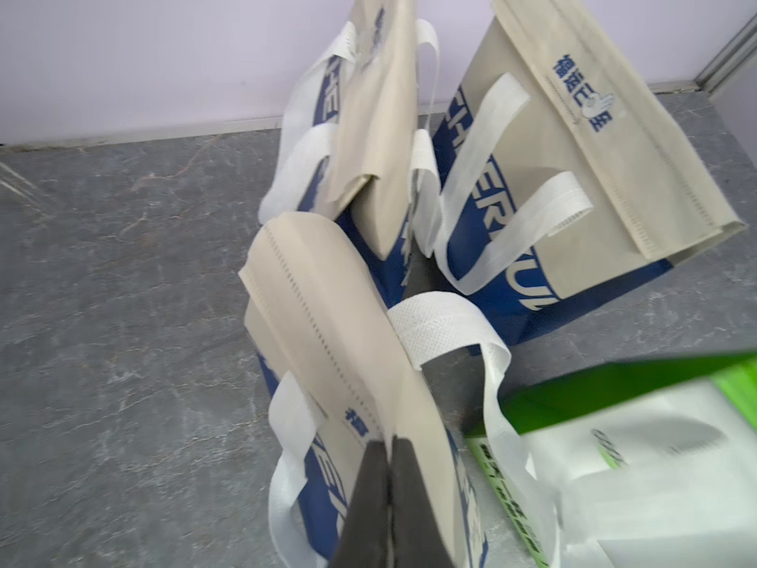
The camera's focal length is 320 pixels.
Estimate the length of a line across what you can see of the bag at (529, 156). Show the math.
Physical size: about 18.9 cm
Edges: (470, 65), (620, 295)
Size in the image = sqrt((620 - 470)^2 + (295 - 65)^2) = 275 px
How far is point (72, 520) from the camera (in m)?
0.300
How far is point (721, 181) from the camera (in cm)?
47.2
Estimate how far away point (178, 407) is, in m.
0.337
